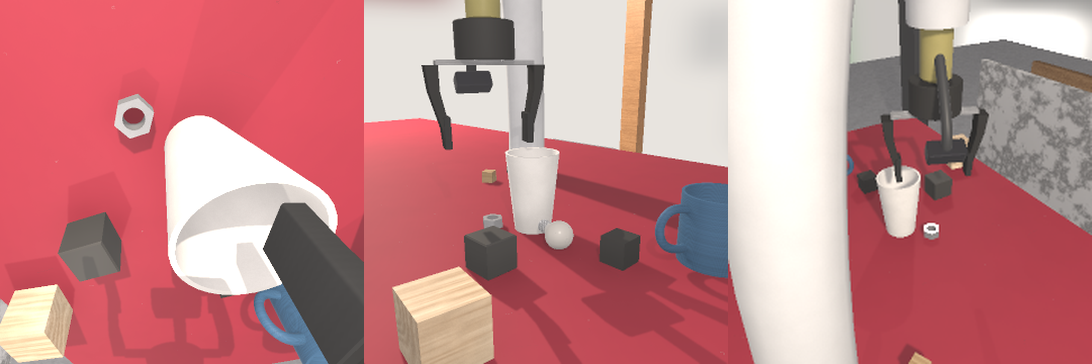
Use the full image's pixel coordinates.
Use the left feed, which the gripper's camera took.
**Question:** Ranking the point at (58, 40) and the cube near (91, 247) by distance from the camera, which comes out farther?
**Answer:** the cube near (91, 247)

**Question:** Ranking the nut near (136, 126) and the point at (276, 142) by distance from the camera, which comes out farther?
**Answer:** the point at (276, 142)

**Question:** Ranking the point at (213, 2) and the point at (284, 158) by distance from the camera, which comes out farther?
**Answer:** the point at (284, 158)

